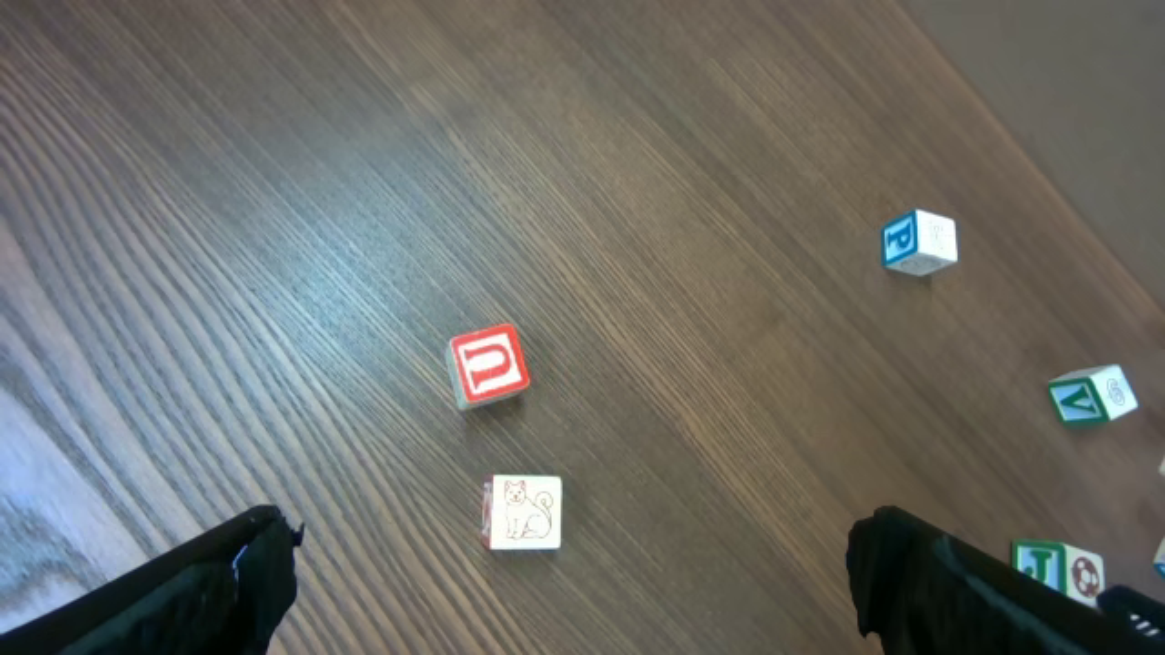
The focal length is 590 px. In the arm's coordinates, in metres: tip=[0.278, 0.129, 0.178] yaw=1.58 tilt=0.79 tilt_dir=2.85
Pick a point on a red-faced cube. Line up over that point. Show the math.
Red-faced cube: pixel (483, 355)
Going straight down, the gripper lands at: (465, 515)
Offset right in the picture ≈ 0.001 m
Offset up in the picture ≈ 0.068 m
Picture right, in the arm's axes = (cos(yaw), sin(yaw)) = (cos(1.58), sin(1.58)) = (-0.009, 1.000)
Picture up, in the arm's axes = (-sin(yaw), cos(yaw)) = (-1.000, -0.009)
Move = offset right · picture right + offset up · picture up = 0.001 · (-0.009, 1.000) + 0.068 · (-1.000, -0.009) = (-0.068, 0.000) m
Target = tip + move = (0.278, 0.129) + (-0.068, 0.000) = (0.210, 0.129) m
Length of the move = √((-0.068)² + 0.000²) = 0.068 m
Lined up before the move (within 0.02 m)? 0.068 ≥ 0.02, so no
